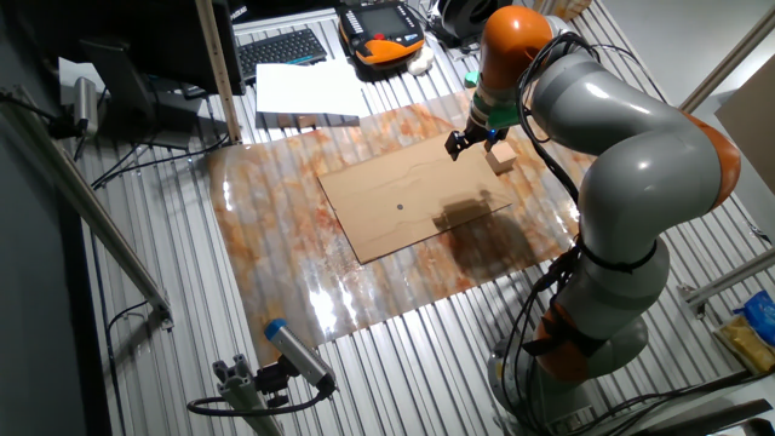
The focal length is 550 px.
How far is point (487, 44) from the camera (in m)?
1.00
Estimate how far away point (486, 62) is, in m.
1.03
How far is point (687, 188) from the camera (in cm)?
70.3
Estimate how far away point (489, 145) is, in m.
1.34
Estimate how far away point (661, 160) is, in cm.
70.7
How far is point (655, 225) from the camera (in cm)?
72.9
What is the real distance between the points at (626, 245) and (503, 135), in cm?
58.9
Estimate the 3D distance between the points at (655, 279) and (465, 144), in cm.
56.4
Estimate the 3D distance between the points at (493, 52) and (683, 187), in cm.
43.4
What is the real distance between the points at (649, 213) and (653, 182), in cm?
4.3
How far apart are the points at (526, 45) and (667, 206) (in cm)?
39.7
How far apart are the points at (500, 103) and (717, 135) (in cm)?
43.6
